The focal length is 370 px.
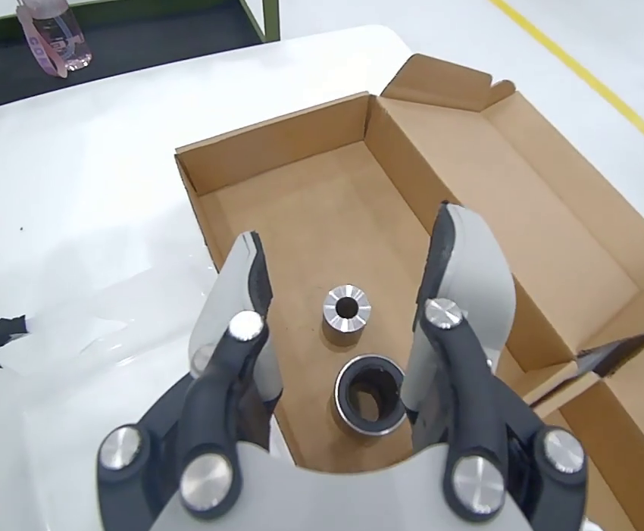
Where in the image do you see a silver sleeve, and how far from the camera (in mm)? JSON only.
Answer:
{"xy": [346, 308], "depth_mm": 302}

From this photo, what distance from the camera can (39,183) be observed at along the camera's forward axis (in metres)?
0.40

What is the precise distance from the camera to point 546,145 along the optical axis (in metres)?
0.43

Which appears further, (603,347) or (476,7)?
(476,7)

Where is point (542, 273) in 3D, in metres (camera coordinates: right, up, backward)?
(0.186, -0.007, -0.292)

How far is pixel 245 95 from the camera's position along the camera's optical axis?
1.504 ft

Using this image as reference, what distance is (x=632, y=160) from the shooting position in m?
1.23

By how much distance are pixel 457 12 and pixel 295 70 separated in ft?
5.53

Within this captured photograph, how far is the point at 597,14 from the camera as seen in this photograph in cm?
168.6

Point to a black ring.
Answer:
(369, 395)

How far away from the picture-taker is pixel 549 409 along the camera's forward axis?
240 millimetres

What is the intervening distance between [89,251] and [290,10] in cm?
169.5

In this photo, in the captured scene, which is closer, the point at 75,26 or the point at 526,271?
the point at 526,271

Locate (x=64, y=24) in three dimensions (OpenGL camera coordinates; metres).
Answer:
(-0.502, 0.464, -0.676)

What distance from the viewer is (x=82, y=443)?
11.81 inches

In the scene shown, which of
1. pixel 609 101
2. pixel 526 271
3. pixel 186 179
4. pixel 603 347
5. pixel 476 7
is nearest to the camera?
pixel 603 347

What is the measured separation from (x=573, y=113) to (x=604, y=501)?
1570 millimetres

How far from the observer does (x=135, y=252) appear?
0.37 m

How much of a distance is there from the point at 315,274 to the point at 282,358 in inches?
3.23
